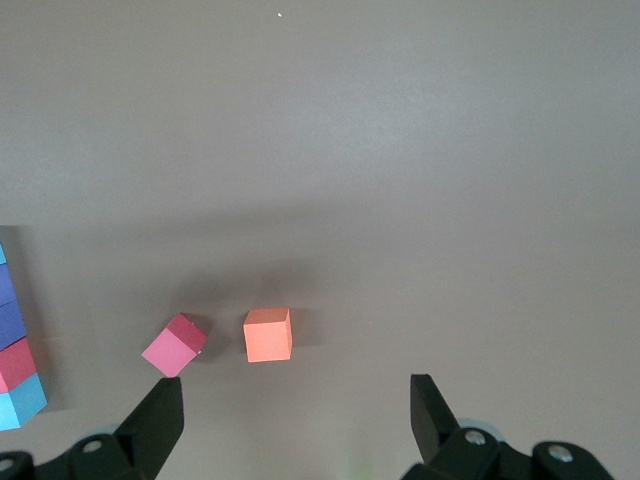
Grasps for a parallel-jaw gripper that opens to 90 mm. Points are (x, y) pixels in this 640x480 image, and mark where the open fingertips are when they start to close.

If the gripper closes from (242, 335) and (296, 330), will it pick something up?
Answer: Yes

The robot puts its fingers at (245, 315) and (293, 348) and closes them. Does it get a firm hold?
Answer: Yes

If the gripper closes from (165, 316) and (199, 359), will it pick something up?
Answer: Yes

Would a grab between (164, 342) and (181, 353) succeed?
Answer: No

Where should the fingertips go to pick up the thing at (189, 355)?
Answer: [[156, 328], [196, 361]]

